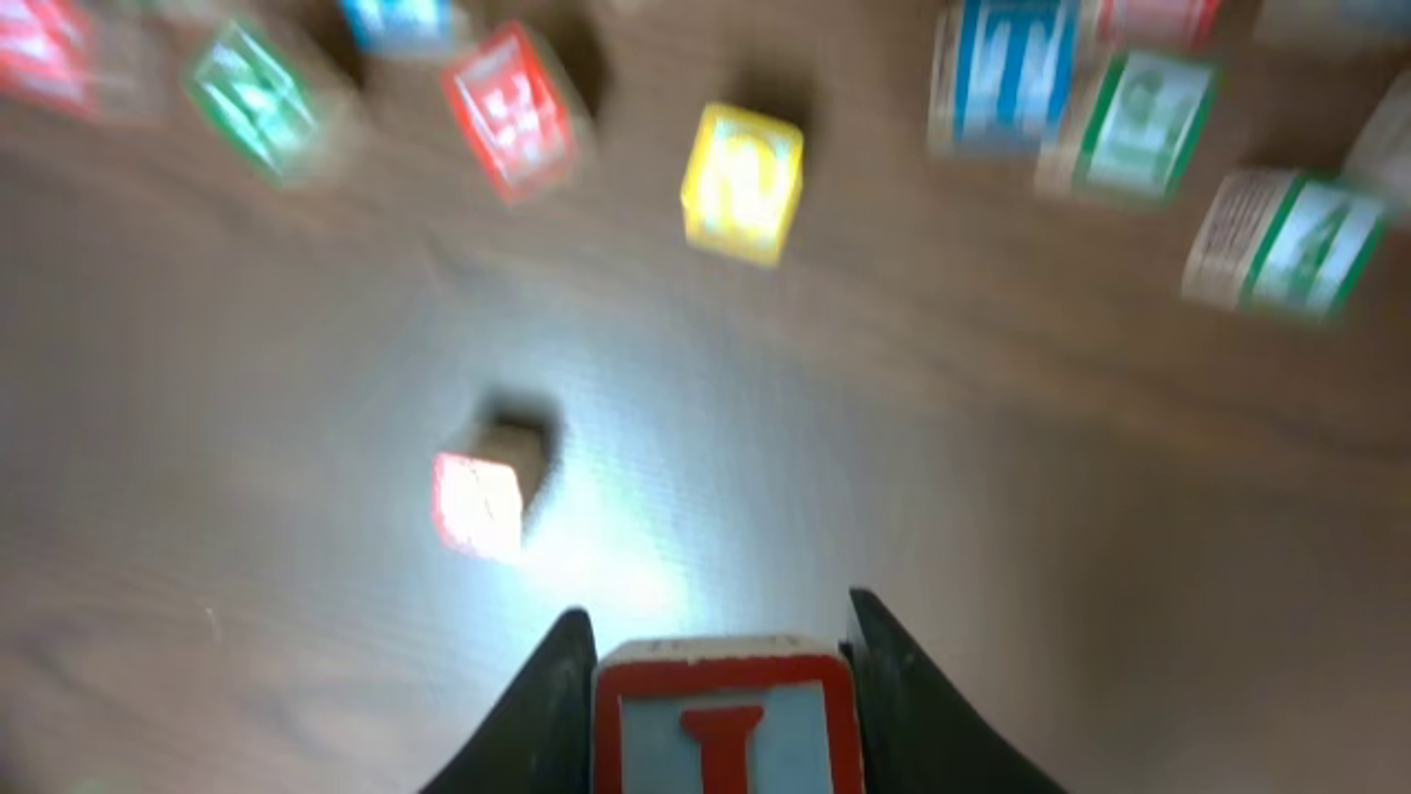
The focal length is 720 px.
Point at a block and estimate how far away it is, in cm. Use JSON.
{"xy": [741, 188], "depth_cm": 20.7}
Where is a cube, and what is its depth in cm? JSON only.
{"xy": [1290, 232], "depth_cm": 19.9}
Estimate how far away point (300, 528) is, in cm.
29.3
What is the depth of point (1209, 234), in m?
0.225
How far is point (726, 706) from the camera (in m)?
0.078
